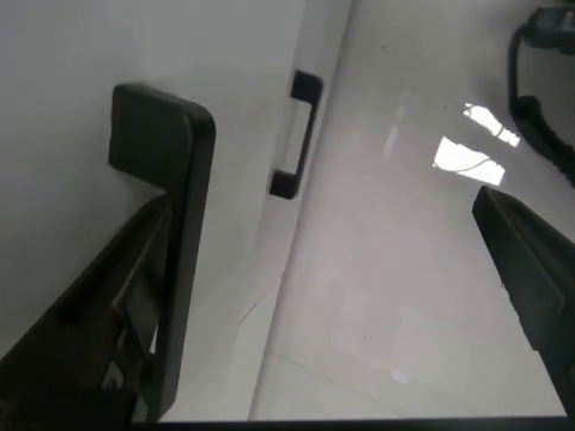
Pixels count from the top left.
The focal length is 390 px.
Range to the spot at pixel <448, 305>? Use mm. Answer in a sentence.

The z-distance from the camera to the spot at pixel <448, 305> is 552 millimetres.

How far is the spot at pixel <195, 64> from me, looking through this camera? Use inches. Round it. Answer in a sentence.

The range from the camera to the spot at pixel <195, 64> is 7 inches.

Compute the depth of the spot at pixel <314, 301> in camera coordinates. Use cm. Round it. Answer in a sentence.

Relative to the camera, the spot at pixel <314, 301> sits at a depth of 63 centimetres.

